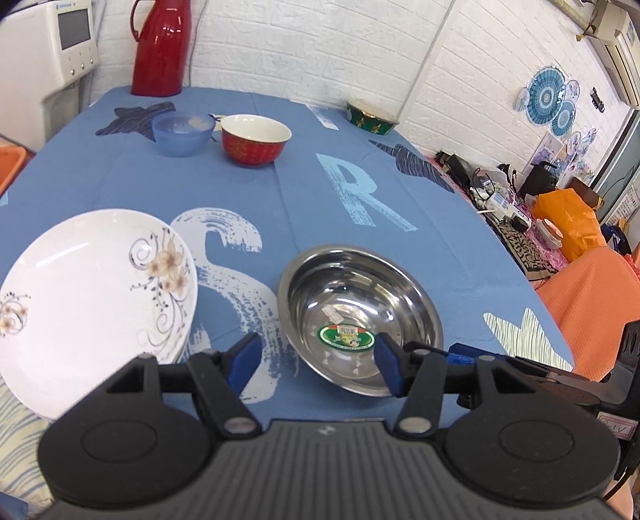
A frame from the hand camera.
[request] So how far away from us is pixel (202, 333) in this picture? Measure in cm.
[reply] 21.9 centimeters
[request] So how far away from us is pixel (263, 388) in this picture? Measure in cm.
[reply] 20.3 centimeters
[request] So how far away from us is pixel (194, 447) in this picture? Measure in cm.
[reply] 4.8 centimeters
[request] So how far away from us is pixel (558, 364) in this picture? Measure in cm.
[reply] 34.4 centimeters
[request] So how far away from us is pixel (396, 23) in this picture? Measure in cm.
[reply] 64.3 centimeters
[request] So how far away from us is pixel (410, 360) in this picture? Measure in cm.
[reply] 10.9 centimeters
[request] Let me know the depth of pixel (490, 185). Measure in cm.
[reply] 98.3 centimeters
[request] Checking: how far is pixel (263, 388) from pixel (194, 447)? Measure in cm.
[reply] 16.5 centimeters
